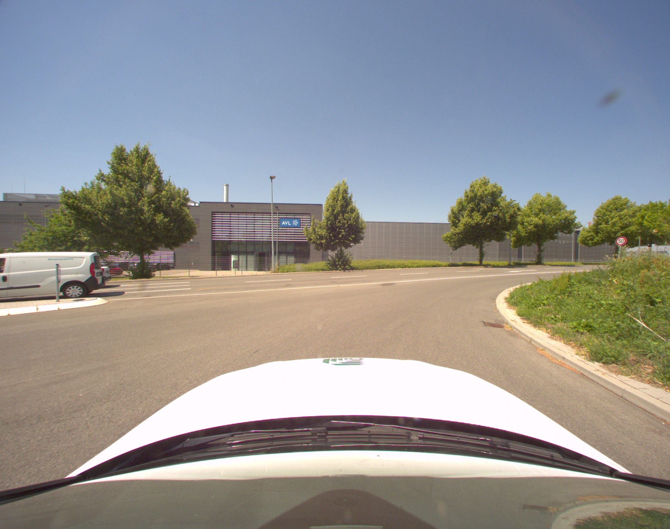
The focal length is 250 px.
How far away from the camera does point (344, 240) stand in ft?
78.1

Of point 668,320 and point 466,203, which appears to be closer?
point 668,320

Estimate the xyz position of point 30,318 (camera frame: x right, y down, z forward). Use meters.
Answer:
(-8.44, 1.49, 6.85)

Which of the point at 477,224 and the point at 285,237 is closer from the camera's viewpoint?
the point at 477,224

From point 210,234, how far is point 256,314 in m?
41.1

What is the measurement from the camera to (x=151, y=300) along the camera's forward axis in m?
9.63

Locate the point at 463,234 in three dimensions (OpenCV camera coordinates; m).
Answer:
(14.48, -3.28, 29.27)

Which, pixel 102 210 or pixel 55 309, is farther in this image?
pixel 102 210

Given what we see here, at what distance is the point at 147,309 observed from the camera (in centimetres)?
790

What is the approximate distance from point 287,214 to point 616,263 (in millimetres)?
40354

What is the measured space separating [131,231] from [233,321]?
16.2 metres

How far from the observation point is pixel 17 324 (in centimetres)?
618

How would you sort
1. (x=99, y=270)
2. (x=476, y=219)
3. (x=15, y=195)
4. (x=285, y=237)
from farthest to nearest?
(x=15, y=195), (x=285, y=237), (x=476, y=219), (x=99, y=270)

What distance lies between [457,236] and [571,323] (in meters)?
26.1

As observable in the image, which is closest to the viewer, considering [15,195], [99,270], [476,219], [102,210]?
[99,270]

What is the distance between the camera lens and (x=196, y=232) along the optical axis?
20.9m

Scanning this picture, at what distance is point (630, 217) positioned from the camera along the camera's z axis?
36.5 meters

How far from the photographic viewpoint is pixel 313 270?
26892mm

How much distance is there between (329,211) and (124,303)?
15.8 m

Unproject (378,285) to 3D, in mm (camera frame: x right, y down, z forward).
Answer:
(2190, 1258, 14185)

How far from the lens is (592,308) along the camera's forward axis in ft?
21.2

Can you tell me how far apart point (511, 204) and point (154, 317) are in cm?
3291

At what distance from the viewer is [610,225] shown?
36.3 m
